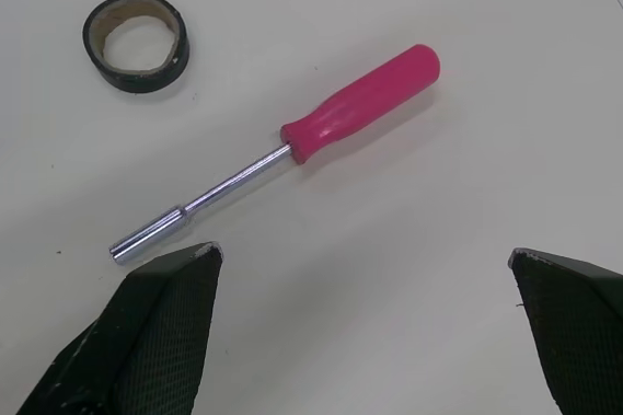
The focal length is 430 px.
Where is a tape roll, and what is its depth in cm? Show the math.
Location: (123, 7)
Edges: (94, 64), (182, 20)
Size in pixels = sqrt((182 - 94)**2 + (64 - 20)**2) = 98 px
True size ~ 4.2 cm
Depth = focal length * true size / size in pixels = 430 * 4.2 / 98 = 18.4 cm
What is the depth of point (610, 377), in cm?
6.7
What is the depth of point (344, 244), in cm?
20.5
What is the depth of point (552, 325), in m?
0.085
